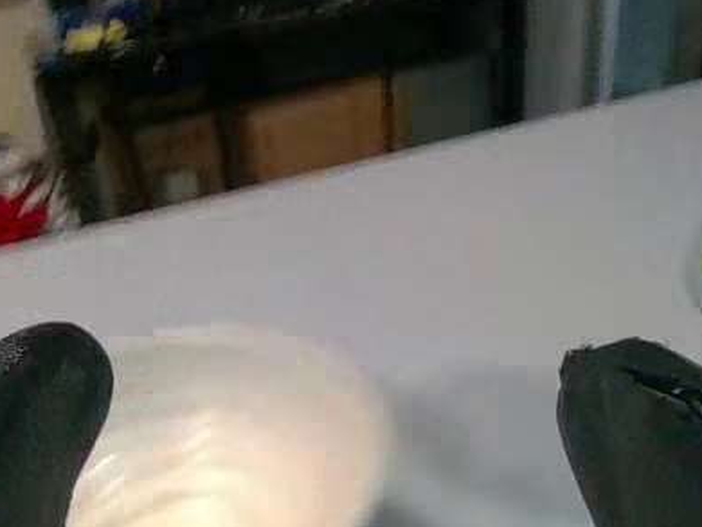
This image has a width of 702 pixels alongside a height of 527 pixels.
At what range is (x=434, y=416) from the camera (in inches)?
13.19

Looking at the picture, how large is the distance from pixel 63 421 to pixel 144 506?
20.9 cm

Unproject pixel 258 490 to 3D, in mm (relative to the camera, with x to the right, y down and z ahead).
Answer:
(-34, 84, 267)

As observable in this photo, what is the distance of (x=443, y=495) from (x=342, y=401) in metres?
0.070

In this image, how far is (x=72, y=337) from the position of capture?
87 mm

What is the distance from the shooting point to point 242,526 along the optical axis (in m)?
0.261

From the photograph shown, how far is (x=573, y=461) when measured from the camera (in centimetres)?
10.1

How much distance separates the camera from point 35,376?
0.248 feet

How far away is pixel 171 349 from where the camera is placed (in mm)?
288

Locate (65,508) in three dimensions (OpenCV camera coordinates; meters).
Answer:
(-0.035, 0.030, 0.086)

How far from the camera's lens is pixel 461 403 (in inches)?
13.47

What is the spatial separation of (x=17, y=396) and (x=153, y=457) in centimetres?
22.2

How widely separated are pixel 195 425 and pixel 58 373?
0.214m

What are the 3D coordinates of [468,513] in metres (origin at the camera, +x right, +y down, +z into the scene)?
(0.045, 0.096, 0.282)

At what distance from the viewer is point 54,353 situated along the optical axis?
3.21 inches

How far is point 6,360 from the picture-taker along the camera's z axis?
78 mm
